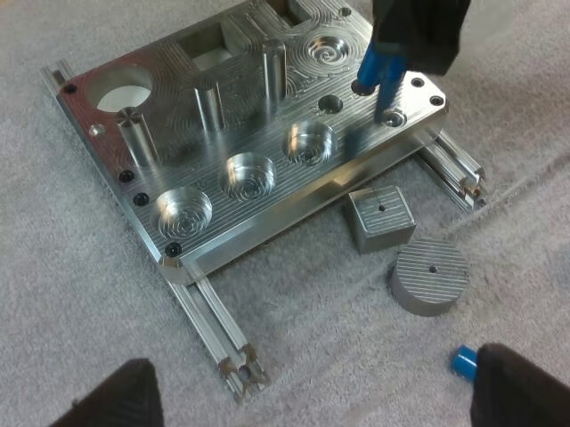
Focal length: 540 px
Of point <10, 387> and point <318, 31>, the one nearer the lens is point <10, 387>.
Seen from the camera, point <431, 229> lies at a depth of 42.2cm.
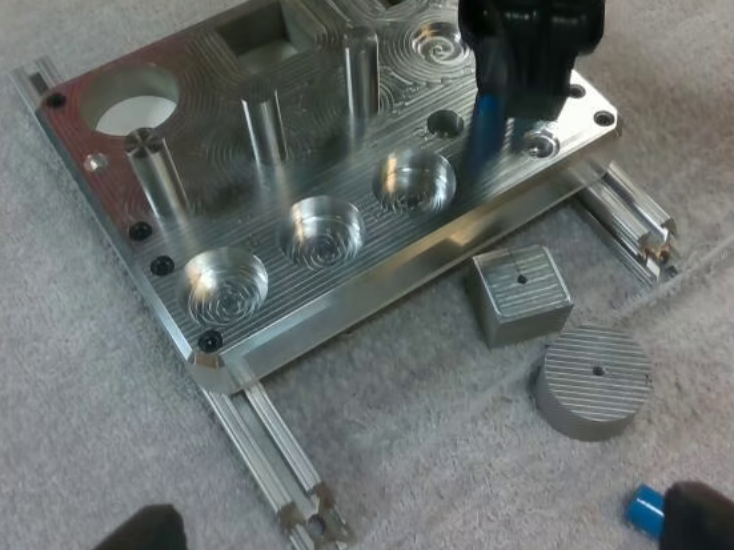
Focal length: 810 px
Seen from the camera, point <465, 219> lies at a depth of 38.3cm.
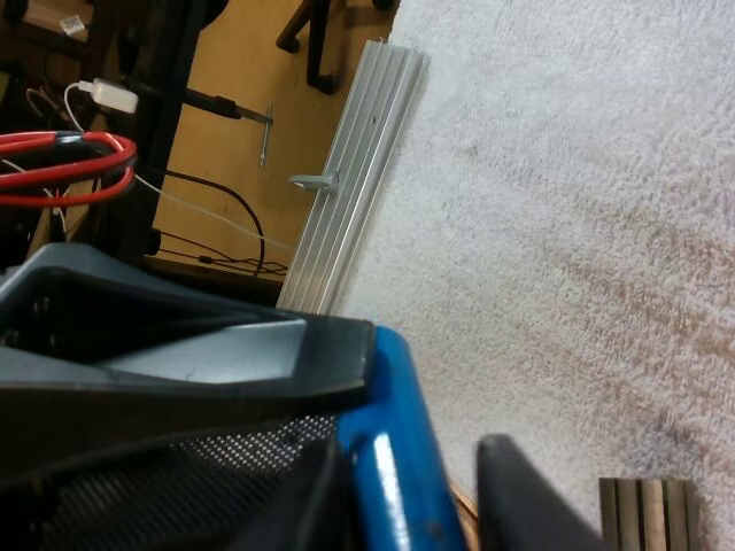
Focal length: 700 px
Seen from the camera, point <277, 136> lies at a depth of 238.0cm.
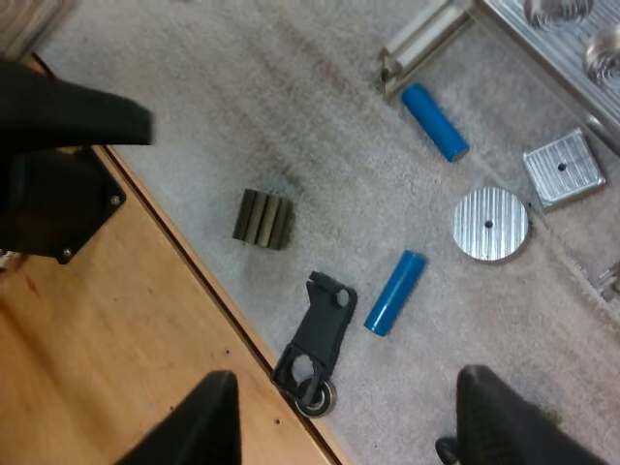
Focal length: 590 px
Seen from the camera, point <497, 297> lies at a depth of 41.5cm.
